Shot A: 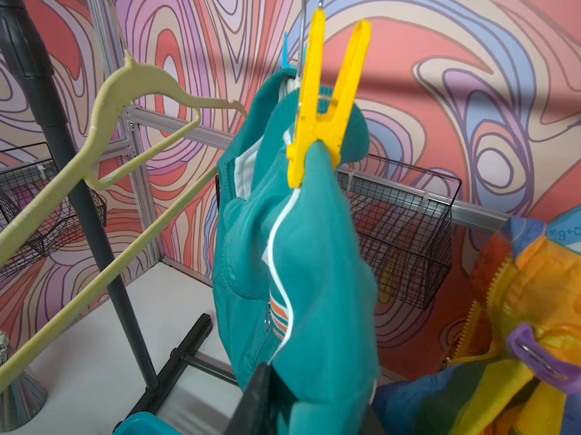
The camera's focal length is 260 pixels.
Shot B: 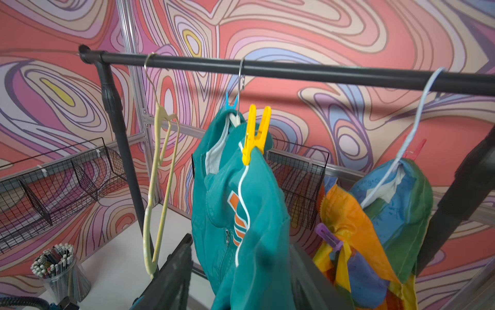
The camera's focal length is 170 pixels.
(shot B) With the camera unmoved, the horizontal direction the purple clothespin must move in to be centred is left.
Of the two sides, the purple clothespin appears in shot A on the right.
